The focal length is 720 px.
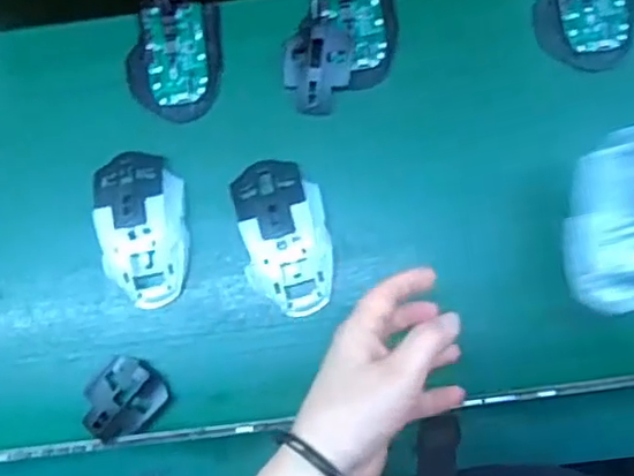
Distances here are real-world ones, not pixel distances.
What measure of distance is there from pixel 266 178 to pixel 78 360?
20.1cm

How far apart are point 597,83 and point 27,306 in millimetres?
473

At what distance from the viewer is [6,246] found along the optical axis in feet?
1.889

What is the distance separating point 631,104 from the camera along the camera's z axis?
0.550 metres

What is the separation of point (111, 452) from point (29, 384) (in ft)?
0.289

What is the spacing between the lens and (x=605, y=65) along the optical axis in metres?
0.554

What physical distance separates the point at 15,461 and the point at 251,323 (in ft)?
0.692

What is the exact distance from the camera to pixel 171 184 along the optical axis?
538mm

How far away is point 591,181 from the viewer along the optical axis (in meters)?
0.480

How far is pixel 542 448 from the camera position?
530 mm

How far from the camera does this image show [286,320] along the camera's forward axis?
0.540 meters

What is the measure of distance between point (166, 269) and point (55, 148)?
0.165m

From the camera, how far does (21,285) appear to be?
55.9cm

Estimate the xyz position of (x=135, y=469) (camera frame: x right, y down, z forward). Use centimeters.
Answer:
(-14.0, 17.9, 54.4)

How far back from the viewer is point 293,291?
1.792 feet

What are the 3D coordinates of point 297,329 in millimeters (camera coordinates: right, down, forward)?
(-15, 69, 541)

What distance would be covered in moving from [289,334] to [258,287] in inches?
1.69

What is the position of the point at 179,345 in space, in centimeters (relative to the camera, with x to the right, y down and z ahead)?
(-10.5, 8.1, 53.7)
